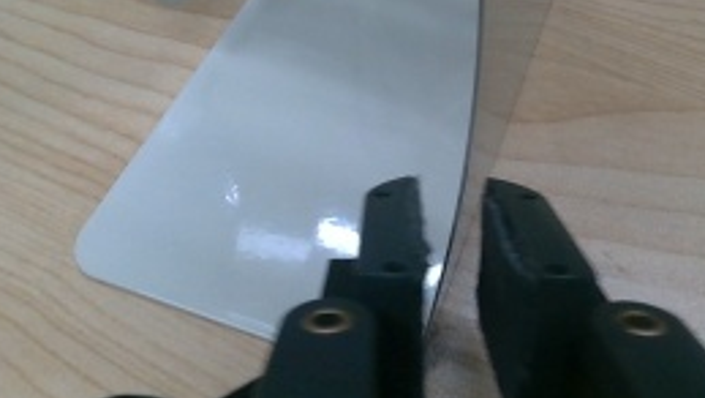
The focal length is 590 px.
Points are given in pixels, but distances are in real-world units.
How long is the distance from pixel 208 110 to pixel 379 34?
0.173 feet

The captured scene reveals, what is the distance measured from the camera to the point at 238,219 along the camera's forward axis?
14.2cm

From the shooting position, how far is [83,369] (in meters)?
0.126

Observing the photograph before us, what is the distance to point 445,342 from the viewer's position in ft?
0.392

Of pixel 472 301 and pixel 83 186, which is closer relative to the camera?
pixel 472 301

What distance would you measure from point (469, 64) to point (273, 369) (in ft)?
0.391

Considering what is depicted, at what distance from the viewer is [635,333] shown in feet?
0.212

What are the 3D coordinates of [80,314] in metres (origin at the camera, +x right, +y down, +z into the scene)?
(-0.059, 0.025, 0.133)

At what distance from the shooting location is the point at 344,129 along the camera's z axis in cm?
15.3

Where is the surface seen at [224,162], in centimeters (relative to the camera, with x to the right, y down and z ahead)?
(-3.2, -0.9, 15.2)

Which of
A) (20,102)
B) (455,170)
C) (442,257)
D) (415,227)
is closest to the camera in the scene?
(415,227)

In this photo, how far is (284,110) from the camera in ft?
0.521

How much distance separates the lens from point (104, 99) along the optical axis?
17.0 cm

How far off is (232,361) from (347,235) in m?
0.036

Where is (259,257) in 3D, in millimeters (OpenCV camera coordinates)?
(-20, 13, 135)

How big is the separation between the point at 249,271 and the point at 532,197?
0.068m

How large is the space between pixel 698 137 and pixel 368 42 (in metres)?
0.091

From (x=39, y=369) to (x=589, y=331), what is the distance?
0.368ft

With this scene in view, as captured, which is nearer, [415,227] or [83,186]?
[415,227]

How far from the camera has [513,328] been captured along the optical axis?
0.258ft

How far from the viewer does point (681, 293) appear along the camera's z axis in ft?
0.388

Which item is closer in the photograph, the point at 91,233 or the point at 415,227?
the point at 415,227

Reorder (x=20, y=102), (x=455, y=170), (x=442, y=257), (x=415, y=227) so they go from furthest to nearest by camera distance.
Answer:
(x=20, y=102) → (x=455, y=170) → (x=442, y=257) → (x=415, y=227)
